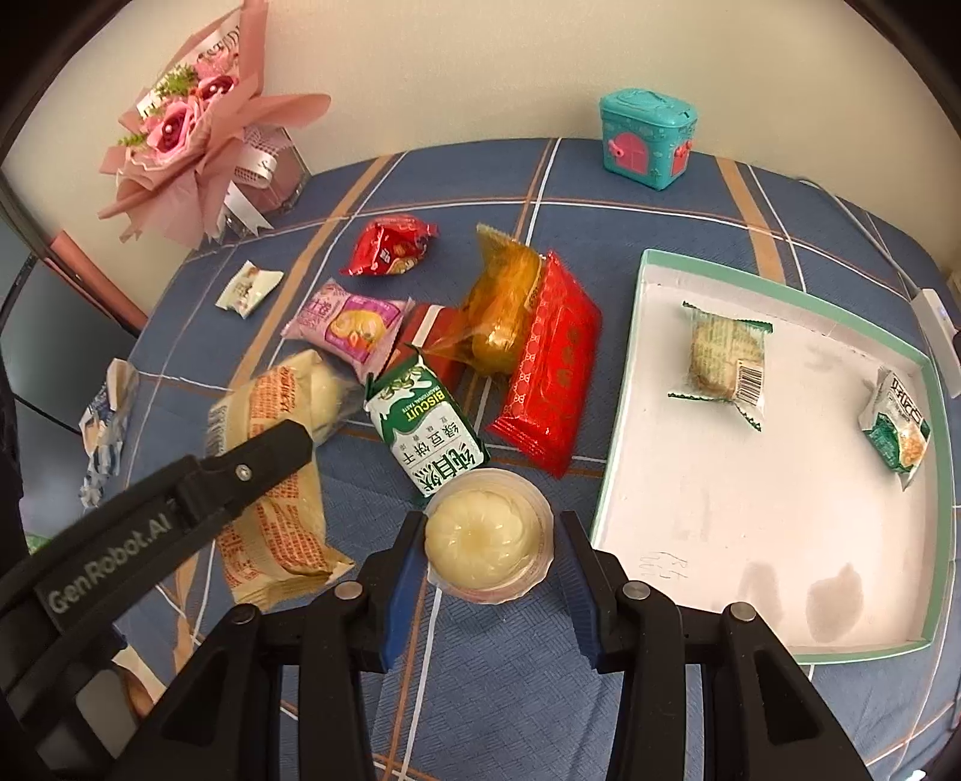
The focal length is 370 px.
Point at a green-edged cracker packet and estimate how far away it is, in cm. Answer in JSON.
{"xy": [415, 416], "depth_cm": 18.4}
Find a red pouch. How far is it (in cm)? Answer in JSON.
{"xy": [539, 419], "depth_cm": 17.6}
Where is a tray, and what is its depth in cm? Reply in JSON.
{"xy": [788, 519], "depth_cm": 15.6}
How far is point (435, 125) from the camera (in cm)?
34.9
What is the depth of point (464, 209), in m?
0.30
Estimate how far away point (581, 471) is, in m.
0.20
